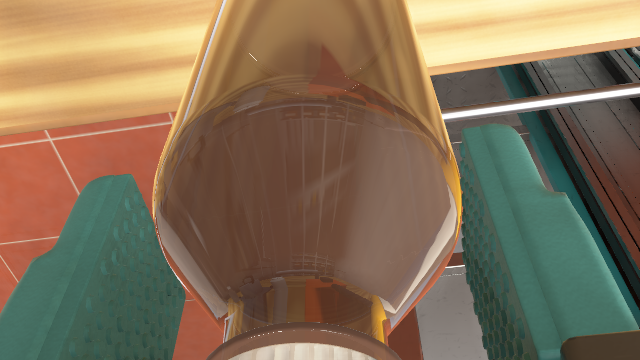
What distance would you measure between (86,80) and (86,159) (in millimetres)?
1035

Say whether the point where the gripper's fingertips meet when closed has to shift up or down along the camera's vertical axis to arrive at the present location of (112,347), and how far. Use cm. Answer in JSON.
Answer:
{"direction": "down", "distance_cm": 2.0}

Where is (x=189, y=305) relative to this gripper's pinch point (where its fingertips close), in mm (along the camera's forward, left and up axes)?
(1658, 381, -361)

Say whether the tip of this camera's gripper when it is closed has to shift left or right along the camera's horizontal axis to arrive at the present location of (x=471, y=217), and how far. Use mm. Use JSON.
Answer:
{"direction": "right", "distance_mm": 31}

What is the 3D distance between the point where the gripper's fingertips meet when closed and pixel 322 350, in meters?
0.050

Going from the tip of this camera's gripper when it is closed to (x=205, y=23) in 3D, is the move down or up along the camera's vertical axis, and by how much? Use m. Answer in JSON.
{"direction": "up", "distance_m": 0.128}

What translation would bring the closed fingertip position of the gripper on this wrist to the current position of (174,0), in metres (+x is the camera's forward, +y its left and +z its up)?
(0.322, 0.106, 0.142)

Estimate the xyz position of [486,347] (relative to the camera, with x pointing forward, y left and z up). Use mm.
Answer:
(115, -32, -32)

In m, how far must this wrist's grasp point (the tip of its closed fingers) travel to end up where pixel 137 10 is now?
0.379

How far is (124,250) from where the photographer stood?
11.3cm

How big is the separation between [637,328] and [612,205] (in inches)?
29.06

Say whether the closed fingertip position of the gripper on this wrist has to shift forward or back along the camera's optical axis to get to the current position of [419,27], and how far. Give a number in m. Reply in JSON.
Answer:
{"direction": "forward", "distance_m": 0.335}

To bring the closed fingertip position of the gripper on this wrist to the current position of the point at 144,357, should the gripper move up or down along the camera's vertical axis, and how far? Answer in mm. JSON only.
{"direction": "down", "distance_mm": 25}

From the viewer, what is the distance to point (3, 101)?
0.507 metres

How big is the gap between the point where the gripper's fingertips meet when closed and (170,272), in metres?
0.033

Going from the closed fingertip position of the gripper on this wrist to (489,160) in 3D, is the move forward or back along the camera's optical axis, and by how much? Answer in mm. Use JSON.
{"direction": "back", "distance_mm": 24}

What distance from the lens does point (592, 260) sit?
0.279 feet

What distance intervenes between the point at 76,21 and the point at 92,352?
0.422 meters

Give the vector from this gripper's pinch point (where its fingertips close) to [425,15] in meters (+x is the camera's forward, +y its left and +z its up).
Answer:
(0.329, -0.082, 0.133)

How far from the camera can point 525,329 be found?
8.1 centimetres
